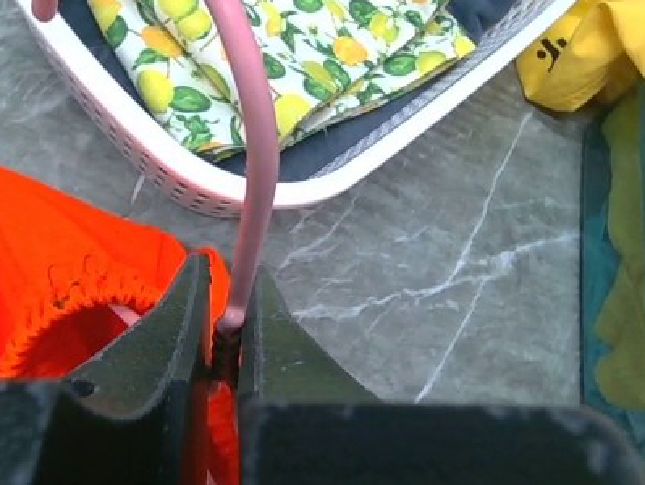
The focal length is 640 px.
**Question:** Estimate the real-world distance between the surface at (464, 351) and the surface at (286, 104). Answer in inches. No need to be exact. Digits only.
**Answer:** 7

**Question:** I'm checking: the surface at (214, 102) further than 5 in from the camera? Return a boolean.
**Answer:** true

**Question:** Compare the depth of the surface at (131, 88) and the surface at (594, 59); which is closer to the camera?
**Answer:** surface at (131, 88)

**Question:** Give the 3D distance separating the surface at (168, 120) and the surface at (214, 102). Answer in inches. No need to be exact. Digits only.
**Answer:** 1

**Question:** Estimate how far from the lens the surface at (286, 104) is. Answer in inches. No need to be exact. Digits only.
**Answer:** 13

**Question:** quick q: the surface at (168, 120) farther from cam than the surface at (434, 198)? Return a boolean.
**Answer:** false

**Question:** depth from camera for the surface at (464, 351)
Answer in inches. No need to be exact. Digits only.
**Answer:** 15

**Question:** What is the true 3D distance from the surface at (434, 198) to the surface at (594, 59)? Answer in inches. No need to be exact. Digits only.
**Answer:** 6

